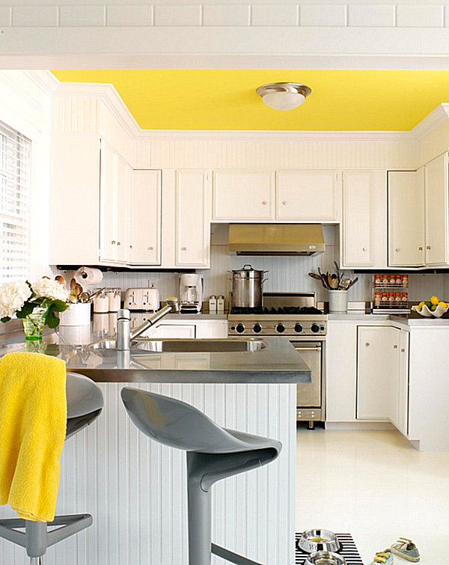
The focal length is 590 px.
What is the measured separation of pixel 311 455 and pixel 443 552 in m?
1.52

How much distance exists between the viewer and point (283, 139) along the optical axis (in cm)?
514

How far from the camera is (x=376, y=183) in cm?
513

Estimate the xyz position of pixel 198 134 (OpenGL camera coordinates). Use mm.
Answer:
(-225, 1292, -5137)

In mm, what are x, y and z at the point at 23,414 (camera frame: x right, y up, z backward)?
(-597, -392, -1751)

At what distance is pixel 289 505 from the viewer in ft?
7.02

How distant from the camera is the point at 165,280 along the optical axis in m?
5.49

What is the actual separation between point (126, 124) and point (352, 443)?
3070mm

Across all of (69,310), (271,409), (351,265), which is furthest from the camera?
(351,265)

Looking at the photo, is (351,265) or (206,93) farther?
(351,265)

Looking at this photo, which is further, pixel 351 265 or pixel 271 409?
pixel 351 265

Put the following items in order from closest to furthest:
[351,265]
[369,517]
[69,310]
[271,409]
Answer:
[271,409] < [369,517] < [69,310] < [351,265]

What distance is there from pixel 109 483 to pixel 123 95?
2.86 meters

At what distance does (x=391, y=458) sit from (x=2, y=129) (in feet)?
10.9

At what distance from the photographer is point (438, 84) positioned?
3.84m

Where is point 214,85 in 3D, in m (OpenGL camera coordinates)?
(-0.07, 1.29, -3.87)

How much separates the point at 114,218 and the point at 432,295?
2965mm

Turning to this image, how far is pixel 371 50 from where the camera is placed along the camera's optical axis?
215 centimetres

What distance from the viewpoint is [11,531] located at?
1977 mm

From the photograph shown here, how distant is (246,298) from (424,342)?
1529mm

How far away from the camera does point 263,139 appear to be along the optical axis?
5.14m

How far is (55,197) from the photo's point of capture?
407cm

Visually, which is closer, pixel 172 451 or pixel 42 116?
pixel 172 451
